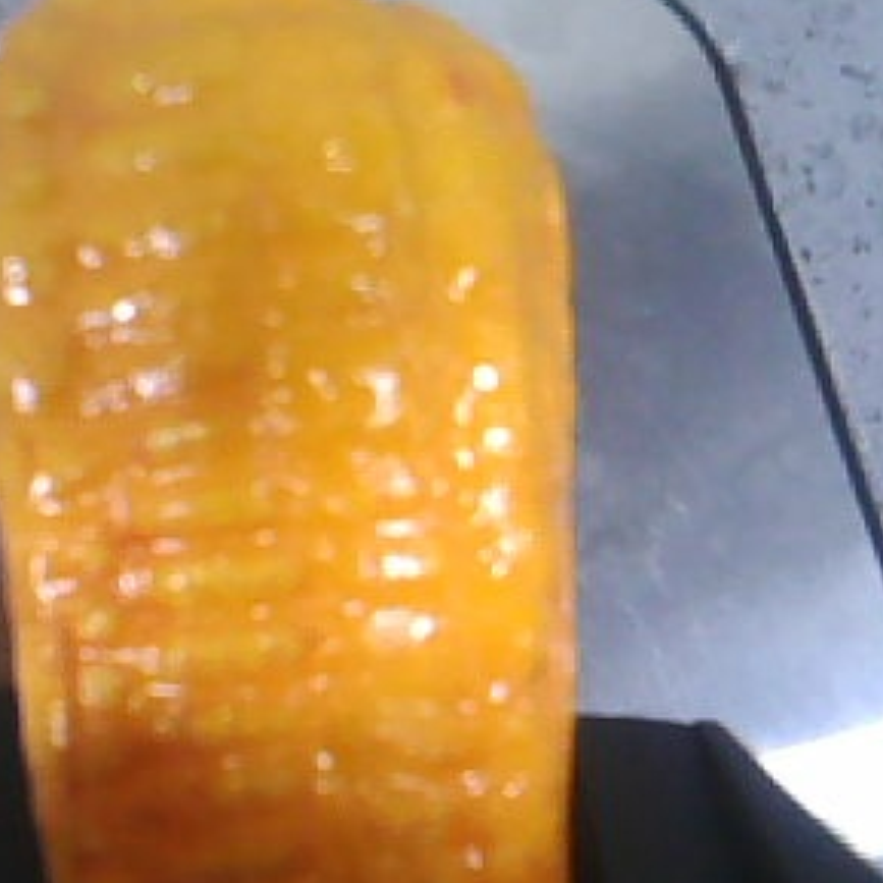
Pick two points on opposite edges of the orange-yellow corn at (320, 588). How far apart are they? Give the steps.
Actual size: about 3.6 cm
Edge pixels: (14, 619), (570, 563)
Size in pixels = sqrt((570 - 14)^2 + (619 - 563)^2) = 559 px
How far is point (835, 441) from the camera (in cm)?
15.7
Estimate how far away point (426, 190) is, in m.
0.090
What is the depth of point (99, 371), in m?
0.087
